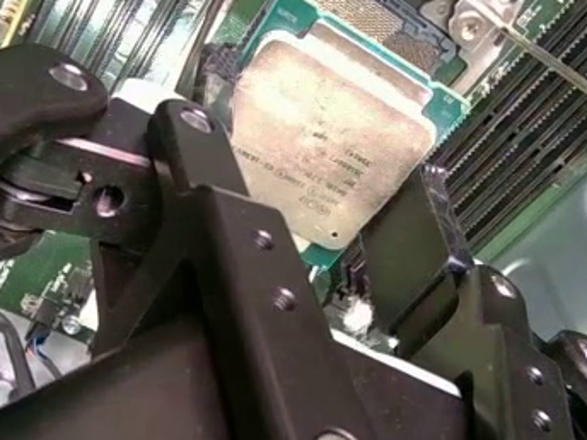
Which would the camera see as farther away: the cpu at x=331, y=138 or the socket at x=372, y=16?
the socket
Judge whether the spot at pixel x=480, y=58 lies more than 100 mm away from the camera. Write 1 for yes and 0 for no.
1
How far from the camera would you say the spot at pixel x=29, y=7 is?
18.5 cm
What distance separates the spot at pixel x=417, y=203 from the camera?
14.9 cm
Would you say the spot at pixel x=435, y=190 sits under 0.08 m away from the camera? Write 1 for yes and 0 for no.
0
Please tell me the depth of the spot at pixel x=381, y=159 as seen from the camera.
15.2 cm
